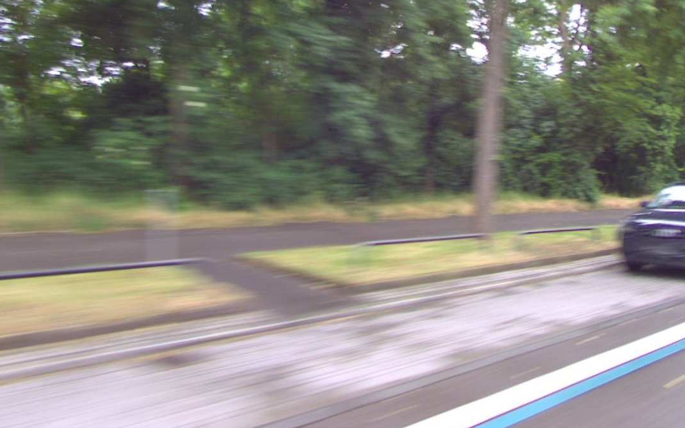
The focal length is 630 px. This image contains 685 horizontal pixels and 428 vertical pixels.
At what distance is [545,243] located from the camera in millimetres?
11579

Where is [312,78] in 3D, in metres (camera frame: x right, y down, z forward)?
(-0.71, -3.05, 14.62)

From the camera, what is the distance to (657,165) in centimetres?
2932

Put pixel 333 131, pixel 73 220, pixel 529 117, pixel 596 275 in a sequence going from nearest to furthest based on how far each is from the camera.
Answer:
pixel 596 275
pixel 73 220
pixel 333 131
pixel 529 117

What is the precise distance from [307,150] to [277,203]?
78.7 inches

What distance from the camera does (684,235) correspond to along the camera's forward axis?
9976 mm

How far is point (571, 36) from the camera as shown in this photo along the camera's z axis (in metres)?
33.8

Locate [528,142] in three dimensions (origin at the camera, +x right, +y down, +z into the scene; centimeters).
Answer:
(748, -279, 2587)

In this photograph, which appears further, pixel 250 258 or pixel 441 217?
pixel 441 217

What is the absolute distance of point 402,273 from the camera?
8.40 meters

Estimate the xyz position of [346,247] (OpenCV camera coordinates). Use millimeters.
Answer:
(48, 523, 10293)

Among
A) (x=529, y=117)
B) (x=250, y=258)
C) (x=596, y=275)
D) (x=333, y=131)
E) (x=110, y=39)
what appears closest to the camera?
(x=250, y=258)

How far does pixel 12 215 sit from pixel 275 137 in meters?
8.00

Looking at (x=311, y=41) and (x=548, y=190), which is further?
(x=548, y=190)

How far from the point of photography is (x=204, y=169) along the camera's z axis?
13607mm

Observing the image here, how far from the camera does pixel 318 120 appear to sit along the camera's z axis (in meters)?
16.4

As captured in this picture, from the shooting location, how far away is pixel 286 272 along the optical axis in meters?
8.85

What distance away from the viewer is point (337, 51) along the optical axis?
15.0 m

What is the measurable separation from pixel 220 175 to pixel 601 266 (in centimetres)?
749

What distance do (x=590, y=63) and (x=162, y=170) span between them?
56.2ft

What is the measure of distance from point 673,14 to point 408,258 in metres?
15.3

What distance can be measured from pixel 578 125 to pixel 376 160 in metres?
11.7

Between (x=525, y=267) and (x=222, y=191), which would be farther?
(x=222, y=191)
